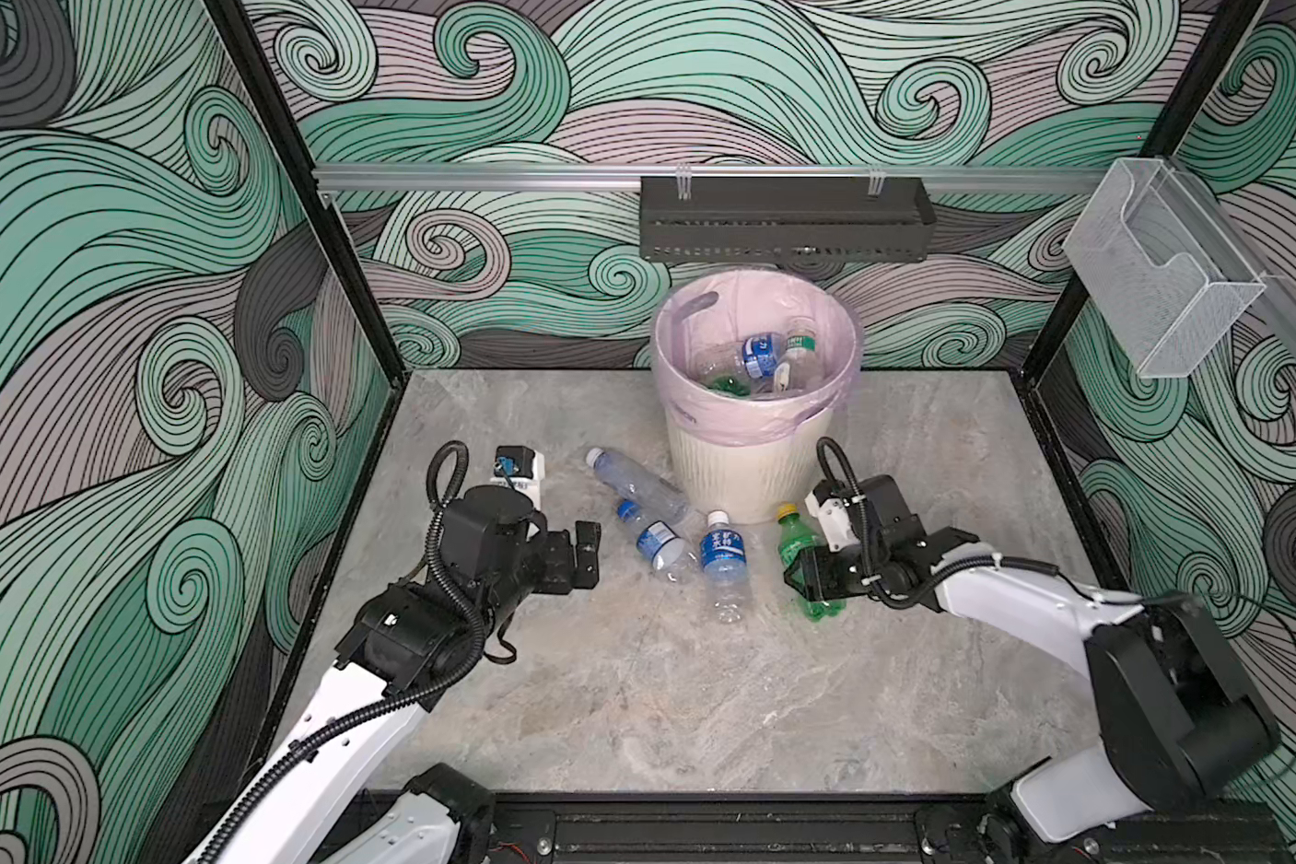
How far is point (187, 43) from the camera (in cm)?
76.2
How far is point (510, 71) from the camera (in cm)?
87.5
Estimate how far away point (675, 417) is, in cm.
87.5
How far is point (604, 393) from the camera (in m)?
1.206
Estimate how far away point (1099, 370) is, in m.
1.085
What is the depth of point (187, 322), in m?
0.759
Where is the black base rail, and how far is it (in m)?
(523, 838), 0.759 m
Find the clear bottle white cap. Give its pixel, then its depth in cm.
(632, 481), 102.5 cm
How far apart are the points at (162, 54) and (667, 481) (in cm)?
78.4
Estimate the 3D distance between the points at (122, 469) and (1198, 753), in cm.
95.0
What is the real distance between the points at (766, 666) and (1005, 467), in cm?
52.9
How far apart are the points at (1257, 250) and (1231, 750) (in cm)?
62.4
